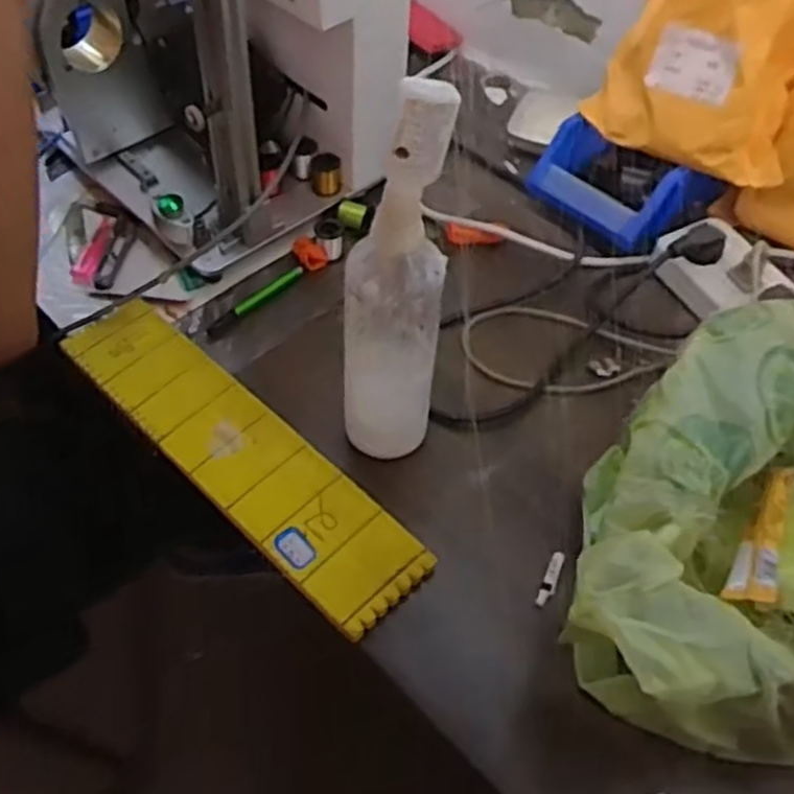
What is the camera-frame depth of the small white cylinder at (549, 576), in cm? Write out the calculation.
Edges: (560, 551), (540, 607)
True size across the line of sight ≈ 4.1 cm
Size in pixels = √((560 − 540)² + (607 − 551)²) = 59 px
Focal length ≈ 810 px
Distance = focal length × true size / size in pixels = 810 × 4.1 / 59 = 56.3 cm
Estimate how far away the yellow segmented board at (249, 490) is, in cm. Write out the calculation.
Edges: (101, 318), (398, 603)
True size across the line of sight ≈ 31.5 cm
Size in pixels = √((398 − 101)² + (603 − 318)²) = 412 px
Distance = focal length × true size / size in pixels = 810 × 31.5 / 412 = 61.9 cm
